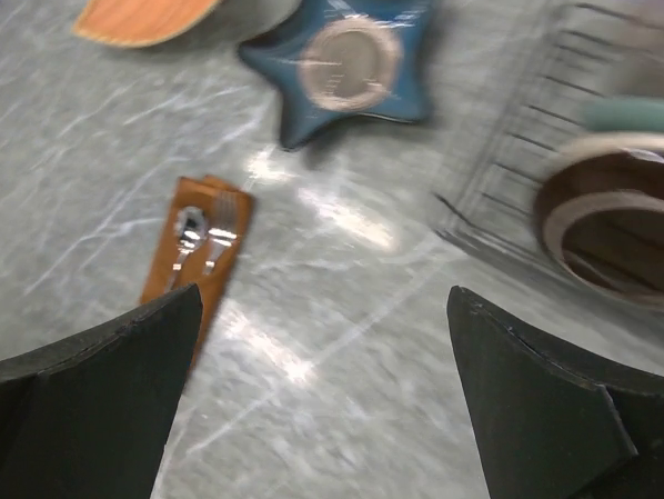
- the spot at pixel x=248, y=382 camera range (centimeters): 45
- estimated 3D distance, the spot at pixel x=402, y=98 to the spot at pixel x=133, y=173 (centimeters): 33
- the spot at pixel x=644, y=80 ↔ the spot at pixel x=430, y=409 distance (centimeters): 31
